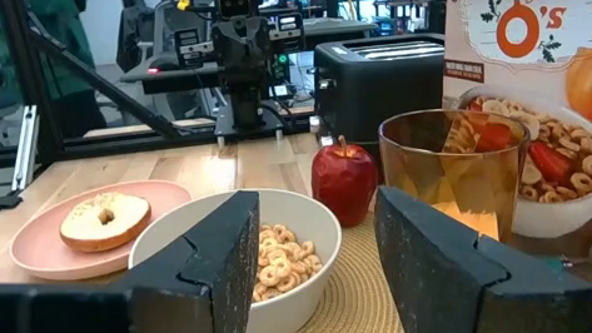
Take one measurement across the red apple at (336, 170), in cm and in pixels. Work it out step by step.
Real size ~ 7.7 cm
Opposite edges: (318, 151), (368, 204)
Size in the image = sqrt((368 - 318)**2 + (204 - 151)**2) = 73 px
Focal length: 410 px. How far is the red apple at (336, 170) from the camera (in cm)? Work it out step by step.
Depth = focal length * real size / size in the image = 410 * 7.7 / 73 = 43.2 cm
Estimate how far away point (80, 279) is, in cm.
38.7
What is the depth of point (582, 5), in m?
0.258
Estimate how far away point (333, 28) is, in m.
1.263
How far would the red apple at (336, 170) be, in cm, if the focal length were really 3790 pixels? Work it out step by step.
Depth = focal length * real size / size in the image = 3790 * 7.7 / 73 = 399.8 cm
